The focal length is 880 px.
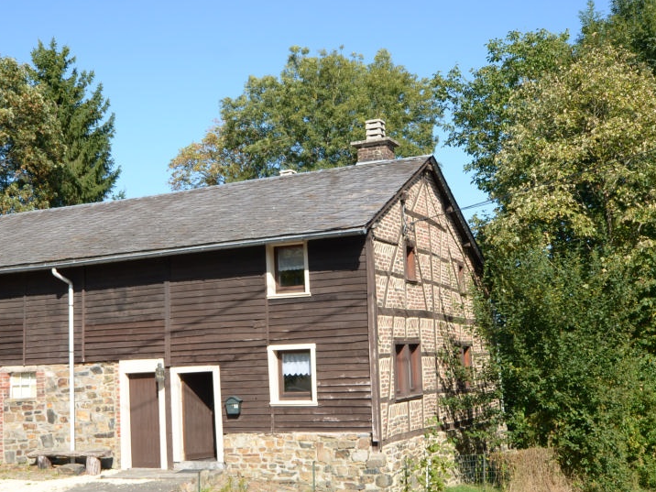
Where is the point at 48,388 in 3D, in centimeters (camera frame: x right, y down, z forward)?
(-682, 346, 2098)

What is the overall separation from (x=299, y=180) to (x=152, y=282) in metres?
4.95

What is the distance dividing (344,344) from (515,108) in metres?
13.0

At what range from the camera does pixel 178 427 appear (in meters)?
19.7

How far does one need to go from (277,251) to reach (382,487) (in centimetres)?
548

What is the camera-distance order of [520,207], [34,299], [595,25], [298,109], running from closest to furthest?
[34,299] < [520,207] < [595,25] < [298,109]

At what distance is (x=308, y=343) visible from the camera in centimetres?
1867

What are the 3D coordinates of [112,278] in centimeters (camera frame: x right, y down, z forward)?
(-514, 76, 2067)

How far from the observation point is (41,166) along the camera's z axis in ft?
126

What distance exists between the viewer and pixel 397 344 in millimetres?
19778

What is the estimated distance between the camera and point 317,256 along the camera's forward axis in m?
18.8

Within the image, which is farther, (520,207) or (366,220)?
(520,207)

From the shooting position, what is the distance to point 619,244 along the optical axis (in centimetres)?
2546

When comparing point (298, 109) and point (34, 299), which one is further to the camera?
point (298, 109)

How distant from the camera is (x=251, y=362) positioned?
19.1 metres

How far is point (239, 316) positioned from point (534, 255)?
673 centimetres

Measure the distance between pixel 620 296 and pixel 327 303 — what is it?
659 centimetres

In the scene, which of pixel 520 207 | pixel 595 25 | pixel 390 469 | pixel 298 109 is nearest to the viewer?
pixel 390 469

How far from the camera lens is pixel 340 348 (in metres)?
18.4

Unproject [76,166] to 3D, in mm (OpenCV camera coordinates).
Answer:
(-12657, -4015, 43674)

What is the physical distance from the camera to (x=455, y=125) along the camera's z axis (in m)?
37.4

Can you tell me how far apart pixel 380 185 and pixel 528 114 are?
343 inches

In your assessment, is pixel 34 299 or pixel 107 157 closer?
pixel 34 299
